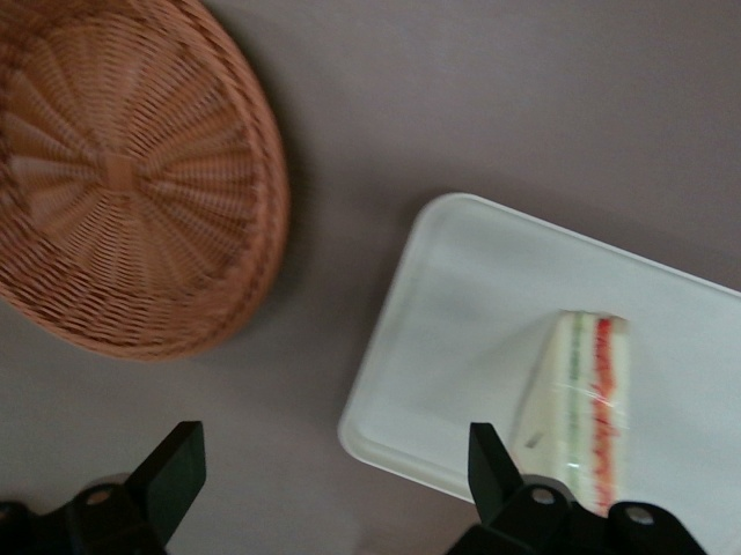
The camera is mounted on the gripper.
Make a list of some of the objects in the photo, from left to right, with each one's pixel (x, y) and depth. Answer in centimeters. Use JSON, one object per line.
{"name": "brown wicker basket", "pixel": [144, 187], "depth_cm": 35.7}
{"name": "white plastic tray", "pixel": [479, 287], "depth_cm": 35.0}

